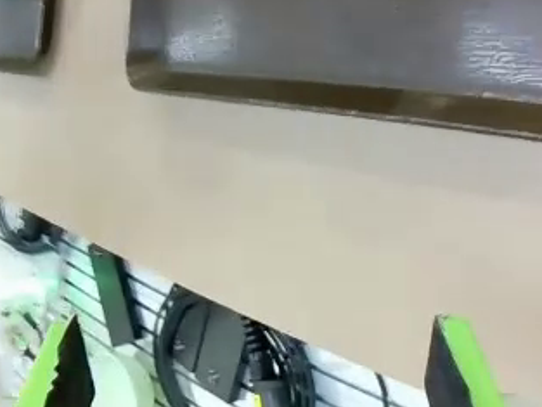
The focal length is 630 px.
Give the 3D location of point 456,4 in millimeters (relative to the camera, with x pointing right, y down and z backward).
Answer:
(108, -113, -341)

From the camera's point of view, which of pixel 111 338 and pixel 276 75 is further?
pixel 111 338

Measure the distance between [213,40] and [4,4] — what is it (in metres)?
0.410

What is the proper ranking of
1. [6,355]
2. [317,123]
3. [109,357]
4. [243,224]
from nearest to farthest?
1. [317,123]
2. [243,224]
3. [109,357]
4. [6,355]

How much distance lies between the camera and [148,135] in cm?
54.3

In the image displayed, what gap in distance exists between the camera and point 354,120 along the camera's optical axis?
0.400 meters

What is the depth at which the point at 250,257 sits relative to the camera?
469mm

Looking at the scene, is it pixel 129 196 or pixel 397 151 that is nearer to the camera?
pixel 397 151

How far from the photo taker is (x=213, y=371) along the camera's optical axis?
70.0 cm

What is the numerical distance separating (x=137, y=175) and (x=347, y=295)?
239mm

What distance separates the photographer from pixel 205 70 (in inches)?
19.06

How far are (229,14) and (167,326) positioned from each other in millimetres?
415

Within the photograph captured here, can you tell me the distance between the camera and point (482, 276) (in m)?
0.347

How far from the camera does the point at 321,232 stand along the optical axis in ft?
1.387

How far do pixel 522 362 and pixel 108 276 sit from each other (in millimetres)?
619

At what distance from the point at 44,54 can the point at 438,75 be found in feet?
1.530

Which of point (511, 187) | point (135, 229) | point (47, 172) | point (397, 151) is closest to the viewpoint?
point (511, 187)

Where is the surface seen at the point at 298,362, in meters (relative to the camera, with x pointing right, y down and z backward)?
(0.029, 0.162, -0.626)

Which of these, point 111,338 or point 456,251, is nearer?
point 456,251

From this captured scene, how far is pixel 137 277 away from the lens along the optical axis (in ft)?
2.679

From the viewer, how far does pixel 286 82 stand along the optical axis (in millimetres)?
427

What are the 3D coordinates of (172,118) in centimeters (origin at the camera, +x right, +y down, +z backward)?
(-8.3, -7.1, -52.0)

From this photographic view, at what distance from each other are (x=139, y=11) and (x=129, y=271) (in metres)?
0.416
